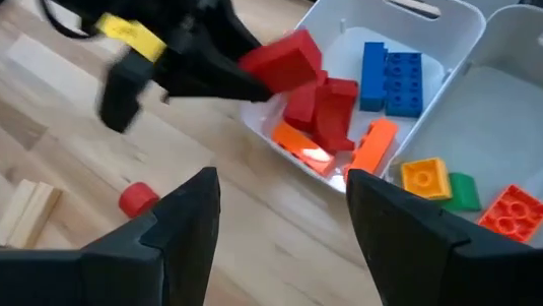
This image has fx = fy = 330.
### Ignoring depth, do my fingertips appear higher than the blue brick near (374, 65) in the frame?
No.

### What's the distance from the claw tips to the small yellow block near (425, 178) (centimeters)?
The small yellow block near (425, 178) is located 22.6 centimeters from the end effector's fingertips.

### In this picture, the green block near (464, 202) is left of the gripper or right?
Relative to the end effector, the green block near (464, 202) falls on the right.

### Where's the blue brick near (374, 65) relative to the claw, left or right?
To grasp the blue brick near (374, 65), the jaws have to slide right.

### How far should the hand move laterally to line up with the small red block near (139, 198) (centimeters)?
Taken left-right from the claw, the small red block near (139, 198) is located 13.4 centimeters left.

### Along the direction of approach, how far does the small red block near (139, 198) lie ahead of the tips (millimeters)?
The small red block near (139, 198) lies ahead of the gripper tips, along the gripper axis, by 205 millimeters.

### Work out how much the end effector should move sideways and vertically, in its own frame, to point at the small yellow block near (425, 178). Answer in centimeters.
In gripper coordinates, pointing the fingers straight at the small yellow block near (425, 178) calls for a shift of 13.8 centimeters right and 8.8 centimeters down.

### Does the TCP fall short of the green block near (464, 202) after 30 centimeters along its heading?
No.

